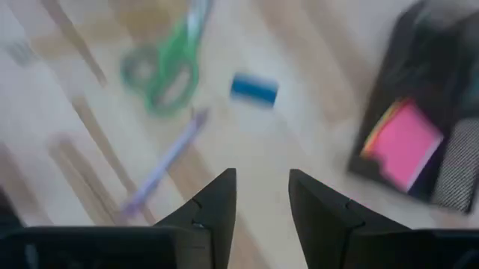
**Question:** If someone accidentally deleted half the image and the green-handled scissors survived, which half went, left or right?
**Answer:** right

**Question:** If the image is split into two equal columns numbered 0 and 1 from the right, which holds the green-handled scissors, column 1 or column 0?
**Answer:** column 1

